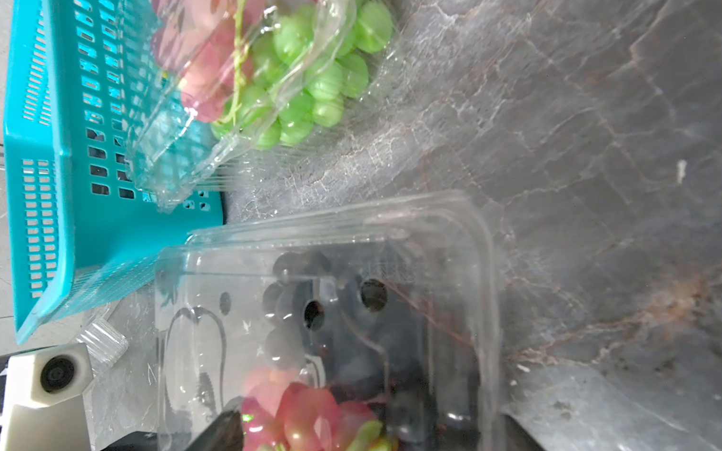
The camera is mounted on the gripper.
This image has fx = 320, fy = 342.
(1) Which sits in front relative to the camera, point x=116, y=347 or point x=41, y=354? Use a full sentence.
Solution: For point x=116, y=347 versus point x=41, y=354, closer to the camera is point x=41, y=354.
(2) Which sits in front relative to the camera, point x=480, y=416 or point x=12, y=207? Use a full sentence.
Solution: For point x=480, y=416 versus point x=12, y=207, closer to the camera is point x=480, y=416.
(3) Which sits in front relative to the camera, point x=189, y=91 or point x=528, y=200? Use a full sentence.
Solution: For point x=189, y=91 versus point x=528, y=200, closer to the camera is point x=528, y=200.
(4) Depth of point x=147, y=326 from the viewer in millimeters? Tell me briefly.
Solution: Point x=147, y=326 sits 393 mm from the camera.
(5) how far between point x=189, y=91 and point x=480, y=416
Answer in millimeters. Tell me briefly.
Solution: From point x=189, y=91 to point x=480, y=416 it is 182 mm.
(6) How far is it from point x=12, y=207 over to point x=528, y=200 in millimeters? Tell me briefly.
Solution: distance from point x=12, y=207 to point x=528, y=200 is roughly 550 mm
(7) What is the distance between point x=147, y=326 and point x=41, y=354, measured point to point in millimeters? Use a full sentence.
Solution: The actual distance between point x=147, y=326 and point x=41, y=354 is close to 224 mm.
